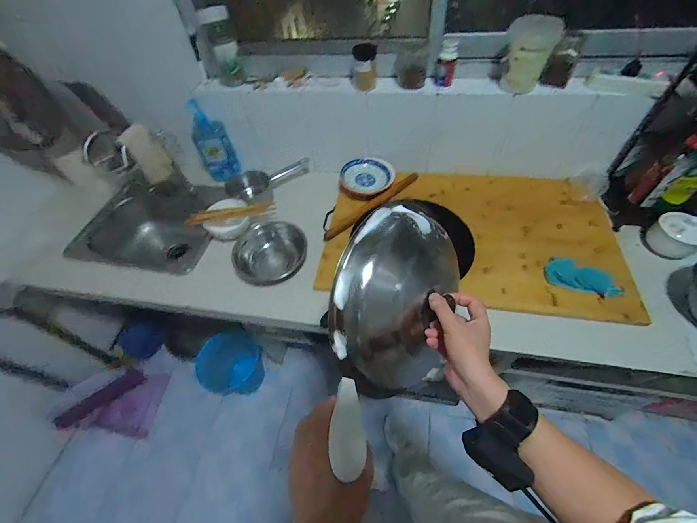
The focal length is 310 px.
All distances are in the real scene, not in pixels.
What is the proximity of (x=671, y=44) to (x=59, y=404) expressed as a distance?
7.275 feet

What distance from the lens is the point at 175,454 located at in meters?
1.298

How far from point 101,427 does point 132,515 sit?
0.361 meters

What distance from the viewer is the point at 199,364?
123.1cm

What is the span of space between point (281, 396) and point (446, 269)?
3.693 ft

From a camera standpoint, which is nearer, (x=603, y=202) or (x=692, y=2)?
(x=692, y=2)

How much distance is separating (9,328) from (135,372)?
512 millimetres

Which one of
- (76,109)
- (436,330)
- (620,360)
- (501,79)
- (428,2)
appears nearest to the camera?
(436,330)

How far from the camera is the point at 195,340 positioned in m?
1.553

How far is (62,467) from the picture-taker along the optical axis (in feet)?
3.987

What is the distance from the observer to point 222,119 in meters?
1.041

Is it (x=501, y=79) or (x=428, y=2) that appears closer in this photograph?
(x=428, y=2)

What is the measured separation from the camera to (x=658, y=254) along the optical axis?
32.71 inches

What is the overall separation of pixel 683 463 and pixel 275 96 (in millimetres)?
1967

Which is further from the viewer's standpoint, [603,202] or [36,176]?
[36,176]

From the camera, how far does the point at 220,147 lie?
1.076m

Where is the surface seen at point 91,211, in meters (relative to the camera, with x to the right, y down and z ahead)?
(-0.965, -0.188, 1.166)

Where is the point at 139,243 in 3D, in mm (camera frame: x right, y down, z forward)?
(-783, -67, 1160)

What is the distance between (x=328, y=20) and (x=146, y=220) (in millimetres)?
923

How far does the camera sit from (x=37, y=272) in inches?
41.85

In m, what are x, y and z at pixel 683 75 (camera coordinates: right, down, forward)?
(0.773, -0.430, 0.717)

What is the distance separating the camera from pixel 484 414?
1.161 feet

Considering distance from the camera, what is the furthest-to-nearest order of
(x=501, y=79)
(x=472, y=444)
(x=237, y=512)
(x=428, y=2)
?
1. (x=237, y=512)
2. (x=501, y=79)
3. (x=428, y=2)
4. (x=472, y=444)
